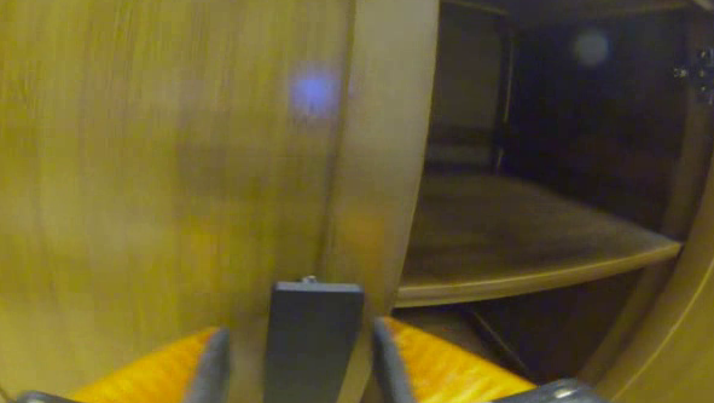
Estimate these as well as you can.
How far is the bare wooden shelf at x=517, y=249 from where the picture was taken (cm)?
25.0cm

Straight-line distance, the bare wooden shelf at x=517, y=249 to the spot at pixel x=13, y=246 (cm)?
29.6cm

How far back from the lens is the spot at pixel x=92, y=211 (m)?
0.137m

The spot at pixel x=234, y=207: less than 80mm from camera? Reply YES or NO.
NO

